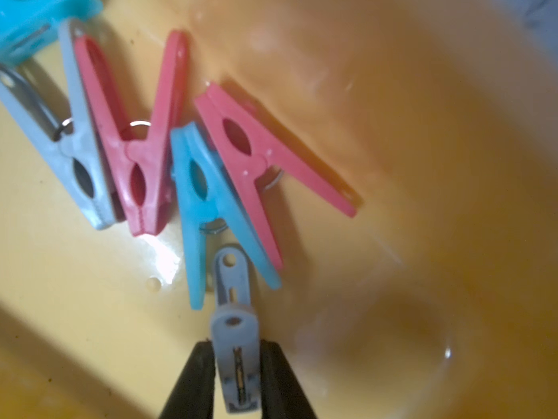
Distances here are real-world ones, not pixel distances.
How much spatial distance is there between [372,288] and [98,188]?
3.84 inches

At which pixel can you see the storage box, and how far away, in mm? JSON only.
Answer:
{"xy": [436, 180], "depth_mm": 99}

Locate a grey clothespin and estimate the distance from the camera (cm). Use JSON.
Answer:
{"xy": [233, 323], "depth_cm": 8.7}

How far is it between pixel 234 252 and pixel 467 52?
0.303ft

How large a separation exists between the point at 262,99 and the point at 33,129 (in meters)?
0.07

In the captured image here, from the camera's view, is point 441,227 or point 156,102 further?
point 441,227

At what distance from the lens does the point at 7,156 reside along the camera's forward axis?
0.259 ft

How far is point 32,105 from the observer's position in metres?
0.07

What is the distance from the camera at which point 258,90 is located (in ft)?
0.28

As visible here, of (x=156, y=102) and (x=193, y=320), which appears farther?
(x=193, y=320)

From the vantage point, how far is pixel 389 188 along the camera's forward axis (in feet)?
0.32

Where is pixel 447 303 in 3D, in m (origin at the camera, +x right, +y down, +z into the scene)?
(0.060, 0.032, 0.110)

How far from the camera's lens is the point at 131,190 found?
0.242 ft

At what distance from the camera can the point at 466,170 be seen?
0.10m

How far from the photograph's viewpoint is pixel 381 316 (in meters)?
0.11

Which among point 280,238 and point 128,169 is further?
point 280,238

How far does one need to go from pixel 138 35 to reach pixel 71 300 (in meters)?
0.09

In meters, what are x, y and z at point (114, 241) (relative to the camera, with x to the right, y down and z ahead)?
(-0.061, 0.011, 0.090)

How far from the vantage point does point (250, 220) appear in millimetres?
82
